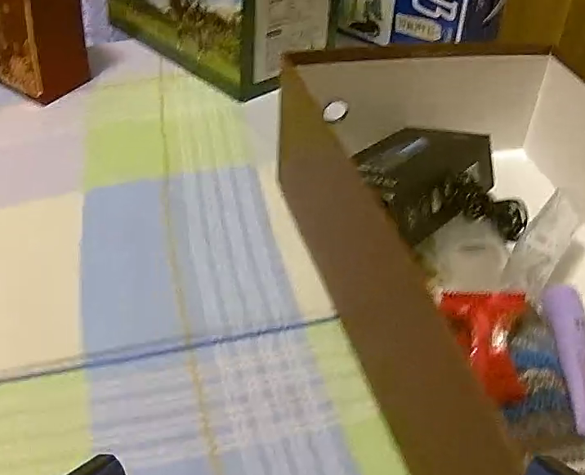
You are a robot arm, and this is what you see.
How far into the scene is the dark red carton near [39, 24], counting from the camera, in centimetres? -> That's 51 centimetres.
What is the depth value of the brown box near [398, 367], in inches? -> 12 inches.
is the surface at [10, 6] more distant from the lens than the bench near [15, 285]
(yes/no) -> yes
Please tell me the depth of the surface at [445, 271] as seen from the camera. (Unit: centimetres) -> It's about 38 centimetres away.
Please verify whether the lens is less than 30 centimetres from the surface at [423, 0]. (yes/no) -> no
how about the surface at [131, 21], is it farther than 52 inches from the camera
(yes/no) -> no
